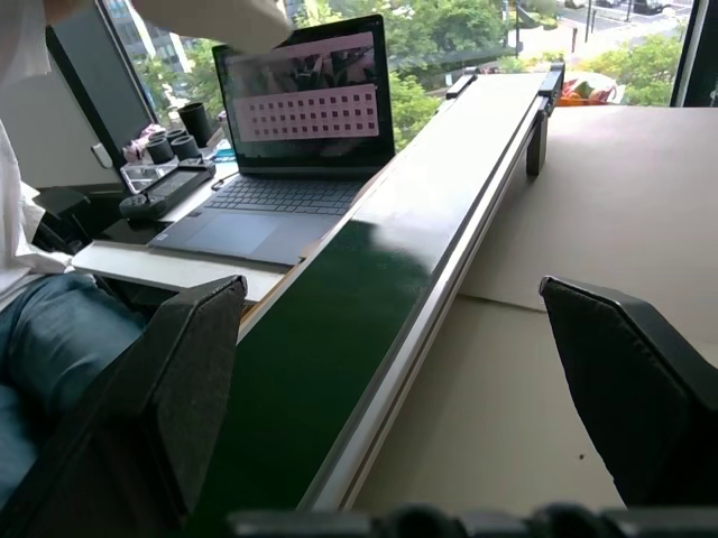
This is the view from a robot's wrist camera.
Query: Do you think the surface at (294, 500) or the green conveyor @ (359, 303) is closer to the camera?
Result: The surface at (294, 500).
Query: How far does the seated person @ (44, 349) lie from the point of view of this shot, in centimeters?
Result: 62.2 cm.
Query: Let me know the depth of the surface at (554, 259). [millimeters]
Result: 340 mm.
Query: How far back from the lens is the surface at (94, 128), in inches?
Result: 38.6 in.
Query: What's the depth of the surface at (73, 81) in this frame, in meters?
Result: 0.930 m.
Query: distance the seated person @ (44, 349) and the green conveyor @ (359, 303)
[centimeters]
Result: 59.9 cm.
